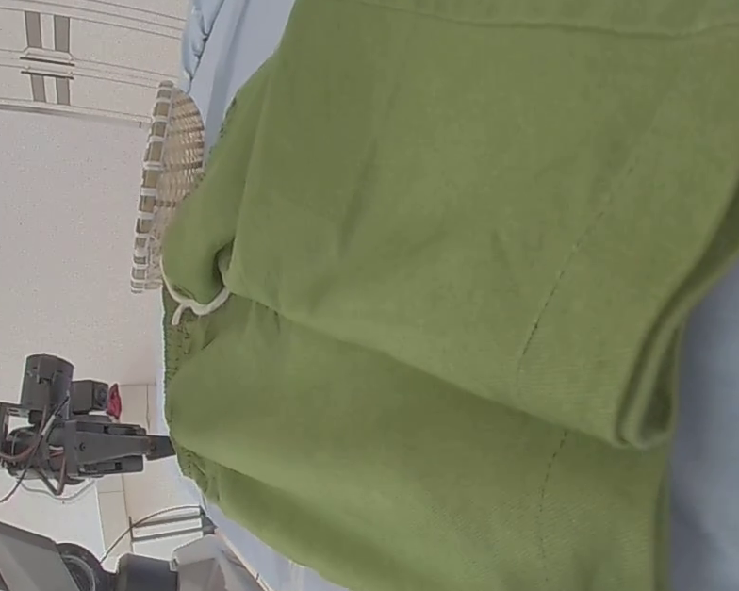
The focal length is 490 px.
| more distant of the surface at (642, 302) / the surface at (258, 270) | The surface at (258, 270). |
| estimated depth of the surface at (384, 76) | 175 millimetres. |
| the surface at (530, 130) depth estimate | 108 millimetres. |
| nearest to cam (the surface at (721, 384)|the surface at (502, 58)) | The surface at (721, 384). |
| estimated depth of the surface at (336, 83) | 197 millimetres. |
